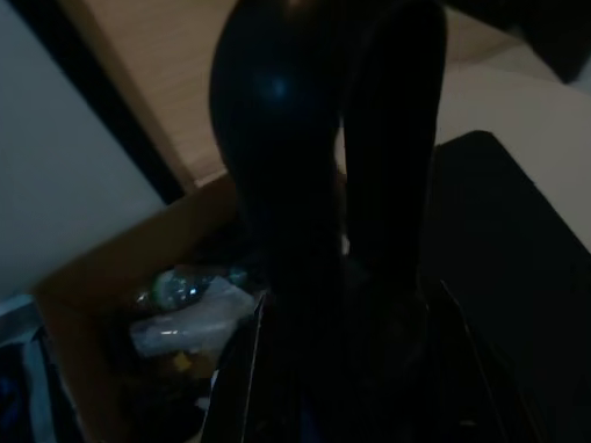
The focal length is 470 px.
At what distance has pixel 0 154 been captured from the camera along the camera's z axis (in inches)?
19.81

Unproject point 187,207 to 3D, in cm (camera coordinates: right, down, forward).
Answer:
(-15.7, -2.1, 68.8)

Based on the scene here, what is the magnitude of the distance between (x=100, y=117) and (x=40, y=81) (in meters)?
0.08

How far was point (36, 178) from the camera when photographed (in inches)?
21.60

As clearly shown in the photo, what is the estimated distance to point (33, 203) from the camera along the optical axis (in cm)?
57.6

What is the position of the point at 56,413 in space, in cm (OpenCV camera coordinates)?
(-35.6, 28.5, 72.4)

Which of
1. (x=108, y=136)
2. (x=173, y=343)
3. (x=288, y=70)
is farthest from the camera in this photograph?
(x=173, y=343)

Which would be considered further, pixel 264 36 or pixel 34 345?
pixel 34 345

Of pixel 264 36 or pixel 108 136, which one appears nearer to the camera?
pixel 264 36

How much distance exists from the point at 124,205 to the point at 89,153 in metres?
0.12

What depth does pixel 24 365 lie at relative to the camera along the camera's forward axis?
760 mm

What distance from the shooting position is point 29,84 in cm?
45.3

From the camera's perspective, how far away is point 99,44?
0.51m

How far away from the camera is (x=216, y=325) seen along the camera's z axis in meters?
0.67

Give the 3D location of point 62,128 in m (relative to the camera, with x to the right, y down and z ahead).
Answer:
(-0.252, -0.101, 0.509)

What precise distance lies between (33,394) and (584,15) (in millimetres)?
1131

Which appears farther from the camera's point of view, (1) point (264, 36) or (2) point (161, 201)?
(2) point (161, 201)

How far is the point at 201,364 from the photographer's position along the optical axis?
2.196 feet

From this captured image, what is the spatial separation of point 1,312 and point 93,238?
0.18 meters

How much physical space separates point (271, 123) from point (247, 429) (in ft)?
0.14

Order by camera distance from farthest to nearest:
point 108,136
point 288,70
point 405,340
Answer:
point 108,136 → point 405,340 → point 288,70

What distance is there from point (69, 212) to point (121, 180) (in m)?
0.08

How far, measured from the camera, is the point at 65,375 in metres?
0.61
